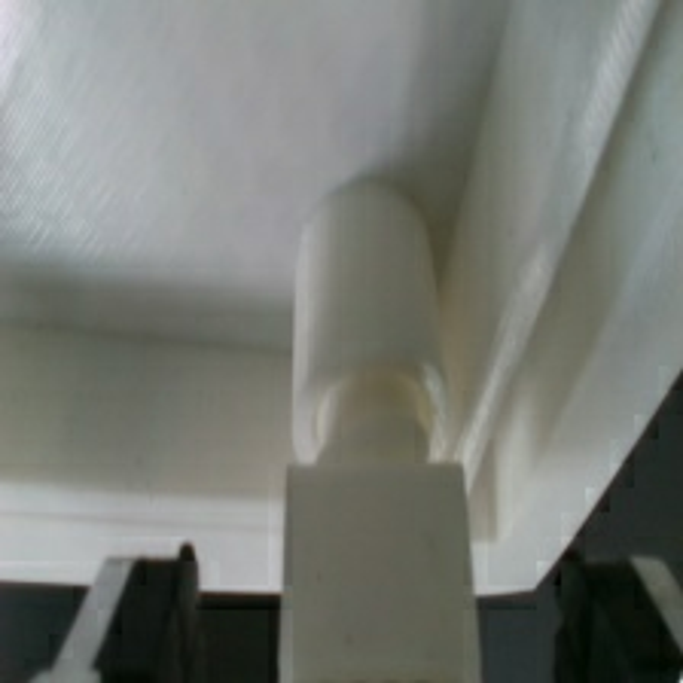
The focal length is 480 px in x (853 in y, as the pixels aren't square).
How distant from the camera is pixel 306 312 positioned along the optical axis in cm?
10.1

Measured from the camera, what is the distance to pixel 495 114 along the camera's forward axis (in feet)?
0.315

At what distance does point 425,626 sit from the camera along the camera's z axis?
7.6cm

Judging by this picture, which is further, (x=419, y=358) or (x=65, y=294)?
(x=65, y=294)

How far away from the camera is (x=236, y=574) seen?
12.6cm

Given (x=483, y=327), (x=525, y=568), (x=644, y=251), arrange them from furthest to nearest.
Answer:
1. (x=525, y=568)
2. (x=483, y=327)
3. (x=644, y=251)

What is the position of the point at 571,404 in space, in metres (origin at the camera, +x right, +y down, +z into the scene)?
(0.045, 0.008, 0.098)

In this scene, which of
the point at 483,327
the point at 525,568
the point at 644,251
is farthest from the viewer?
the point at 525,568

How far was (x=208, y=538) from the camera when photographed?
4.60 inches

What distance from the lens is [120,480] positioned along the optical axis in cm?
10.7

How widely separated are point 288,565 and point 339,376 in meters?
0.023

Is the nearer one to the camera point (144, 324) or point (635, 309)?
point (635, 309)

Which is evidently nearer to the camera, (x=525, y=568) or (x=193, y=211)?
(x=193, y=211)

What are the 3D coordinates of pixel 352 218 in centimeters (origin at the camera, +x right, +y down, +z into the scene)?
(0.1, -1.4, 10.3)

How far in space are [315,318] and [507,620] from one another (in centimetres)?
16.0

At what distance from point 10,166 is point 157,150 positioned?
30 mm

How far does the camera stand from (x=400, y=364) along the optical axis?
92mm

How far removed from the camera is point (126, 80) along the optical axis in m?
0.092

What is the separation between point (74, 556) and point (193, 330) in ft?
0.137

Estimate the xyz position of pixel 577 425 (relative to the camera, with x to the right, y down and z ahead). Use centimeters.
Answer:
(4.8, 1.1, 10.1)

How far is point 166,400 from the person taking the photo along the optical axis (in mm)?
116

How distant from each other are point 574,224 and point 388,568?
0.047m
